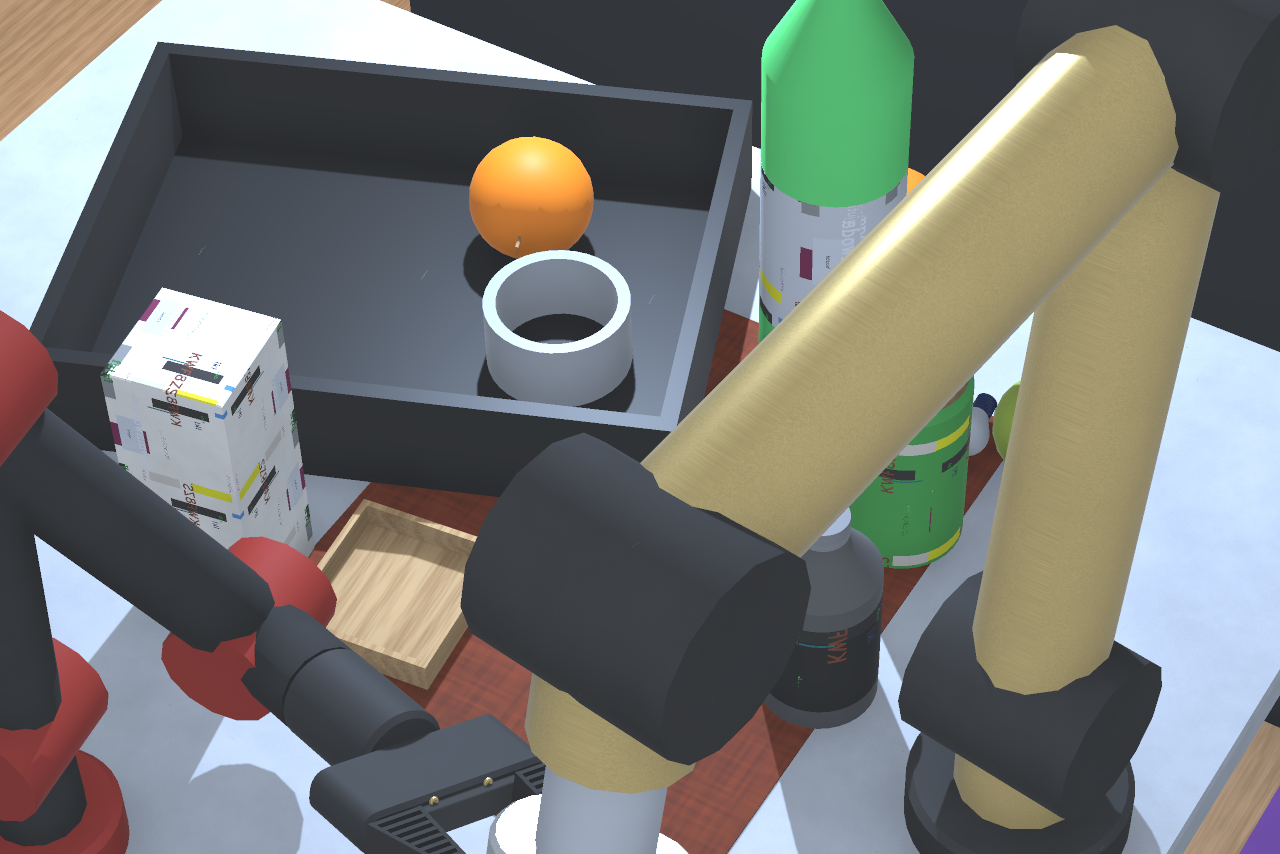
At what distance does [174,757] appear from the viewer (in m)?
1.72

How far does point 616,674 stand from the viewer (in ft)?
3.83

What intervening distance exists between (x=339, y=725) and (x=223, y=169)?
0.60 meters

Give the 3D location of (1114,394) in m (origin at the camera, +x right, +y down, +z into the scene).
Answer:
(0.221, -0.015, 1.433)

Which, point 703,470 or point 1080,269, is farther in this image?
point 1080,269

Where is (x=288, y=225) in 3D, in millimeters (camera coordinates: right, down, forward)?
(-232, -133, 2022)

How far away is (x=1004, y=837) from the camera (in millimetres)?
1632

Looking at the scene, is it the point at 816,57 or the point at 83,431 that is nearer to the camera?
the point at 816,57

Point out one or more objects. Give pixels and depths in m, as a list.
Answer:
- bottle (835,633): 1.668 m
- tray (398,590): 1.801 m

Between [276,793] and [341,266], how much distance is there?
0.42m

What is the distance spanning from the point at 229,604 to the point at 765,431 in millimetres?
482

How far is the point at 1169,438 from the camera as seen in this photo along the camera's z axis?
1878 mm

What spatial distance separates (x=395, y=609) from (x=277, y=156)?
1.358 feet

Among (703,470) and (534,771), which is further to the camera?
(534,771)

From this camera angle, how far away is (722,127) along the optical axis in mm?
1996

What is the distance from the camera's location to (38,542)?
1.84 meters

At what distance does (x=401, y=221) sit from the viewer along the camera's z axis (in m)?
2.02

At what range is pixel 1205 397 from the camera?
6.240 ft
